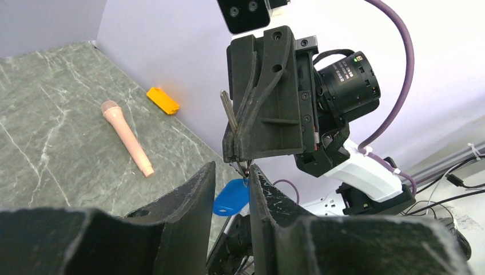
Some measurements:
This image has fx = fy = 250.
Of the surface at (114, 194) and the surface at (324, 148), the surface at (324, 148) is higher.
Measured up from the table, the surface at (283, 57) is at 0.525 meters.
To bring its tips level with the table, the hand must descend 0.479 meters.
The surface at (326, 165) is 0.437 meters above the table.
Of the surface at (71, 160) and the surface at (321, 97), the surface at (321, 97) is higher.
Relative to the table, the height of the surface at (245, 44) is 0.507 meters.
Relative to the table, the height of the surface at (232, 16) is 0.507 meters.
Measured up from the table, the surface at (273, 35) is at 0.526 meters.
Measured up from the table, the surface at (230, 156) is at 0.493 meters.
